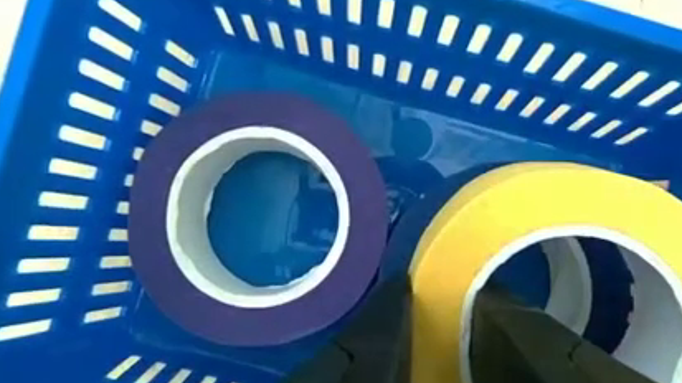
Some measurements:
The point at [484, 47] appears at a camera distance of 11.7 cm.
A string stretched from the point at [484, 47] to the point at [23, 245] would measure 10.3 cm.
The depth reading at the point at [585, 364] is 6.5 cm.
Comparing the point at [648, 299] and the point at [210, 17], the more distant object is the point at [210, 17].
